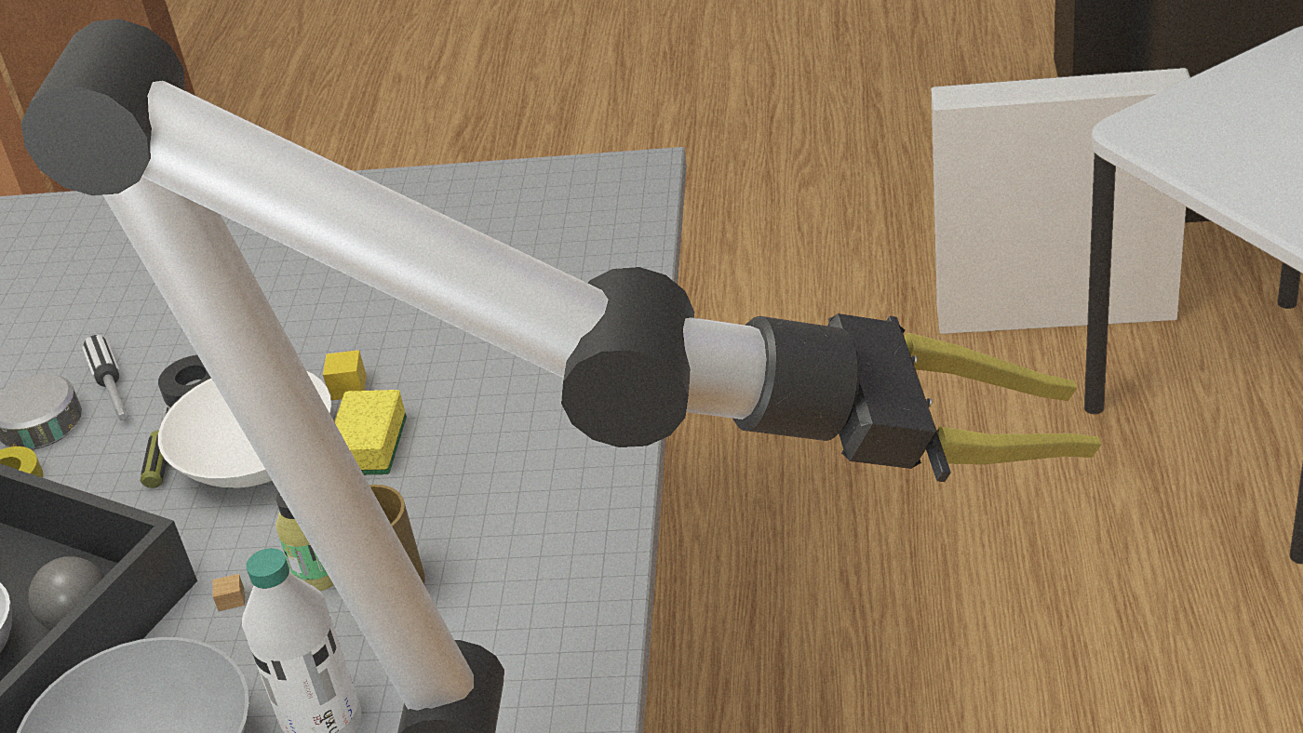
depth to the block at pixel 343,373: 5.8 feet
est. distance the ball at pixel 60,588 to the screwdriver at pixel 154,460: 0.7 feet
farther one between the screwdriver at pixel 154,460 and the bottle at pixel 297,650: the screwdriver
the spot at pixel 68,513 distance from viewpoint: 5.3 feet
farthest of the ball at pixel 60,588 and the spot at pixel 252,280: the ball at pixel 60,588
